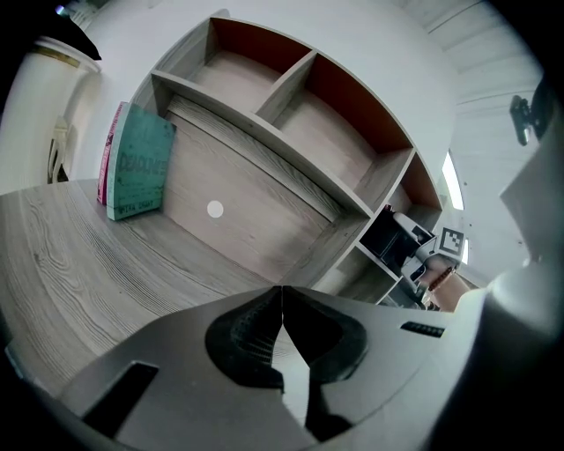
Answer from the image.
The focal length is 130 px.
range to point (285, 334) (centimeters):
27
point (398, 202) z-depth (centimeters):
38
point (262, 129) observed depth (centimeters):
20
